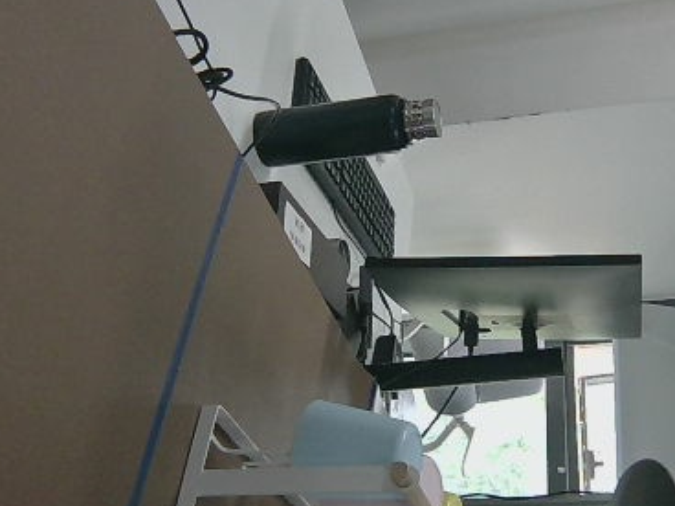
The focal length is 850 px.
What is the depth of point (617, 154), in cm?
244.0
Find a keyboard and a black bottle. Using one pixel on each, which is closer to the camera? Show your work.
Keyboard: at (349, 182), depth: about 132.8 cm
Black bottle: at (380, 123), depth: about 100.9 cm
Depths: 100.9 < 132.8
Answer: black bottle
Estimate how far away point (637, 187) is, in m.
2.54
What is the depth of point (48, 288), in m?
0.50
